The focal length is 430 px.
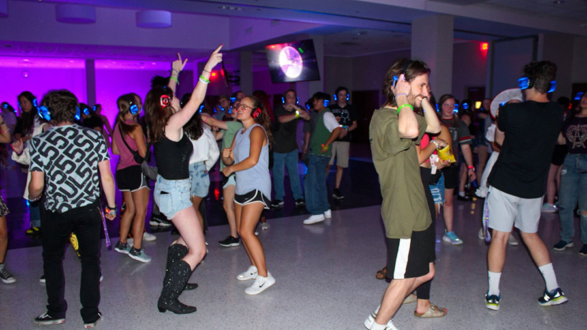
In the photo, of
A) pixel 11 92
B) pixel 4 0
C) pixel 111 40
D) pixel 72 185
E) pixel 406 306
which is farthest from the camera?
pixel 11 92

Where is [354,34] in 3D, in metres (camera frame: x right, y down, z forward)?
(1.75, -3.74, 12.26)

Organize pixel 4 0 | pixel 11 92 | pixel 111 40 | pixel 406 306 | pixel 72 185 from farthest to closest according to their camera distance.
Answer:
pixel 11 92 > pixel 111 40 > pixel 4 0 > pixel 406 306 > pixel 72 185

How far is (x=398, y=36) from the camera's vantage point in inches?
500

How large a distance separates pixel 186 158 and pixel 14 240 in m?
2.97

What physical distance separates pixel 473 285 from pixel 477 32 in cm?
893

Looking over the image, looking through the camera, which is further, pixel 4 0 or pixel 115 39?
pixel 115 39

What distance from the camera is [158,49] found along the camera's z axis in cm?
1376

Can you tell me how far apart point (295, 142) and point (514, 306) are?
12.7ft

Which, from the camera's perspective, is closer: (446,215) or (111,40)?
(446,215)

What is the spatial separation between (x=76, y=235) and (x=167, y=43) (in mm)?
11752

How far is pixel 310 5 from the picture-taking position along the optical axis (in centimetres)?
758

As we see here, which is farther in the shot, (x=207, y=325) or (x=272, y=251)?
(x=272, y=251)

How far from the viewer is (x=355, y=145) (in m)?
16.8

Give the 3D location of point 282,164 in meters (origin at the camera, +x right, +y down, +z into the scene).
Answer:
(-0.16, -0.01, 6.34)

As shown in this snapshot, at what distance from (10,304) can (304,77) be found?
8037 millimetres

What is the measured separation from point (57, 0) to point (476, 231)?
7.59 m

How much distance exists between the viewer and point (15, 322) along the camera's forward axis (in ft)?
9.50

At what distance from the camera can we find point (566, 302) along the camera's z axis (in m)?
3.13

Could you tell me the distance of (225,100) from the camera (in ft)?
22.8

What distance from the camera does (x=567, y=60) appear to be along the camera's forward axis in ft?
36.5

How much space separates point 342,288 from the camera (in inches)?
135

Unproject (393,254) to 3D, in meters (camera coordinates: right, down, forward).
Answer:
(0.56, 0.50, 2.41)
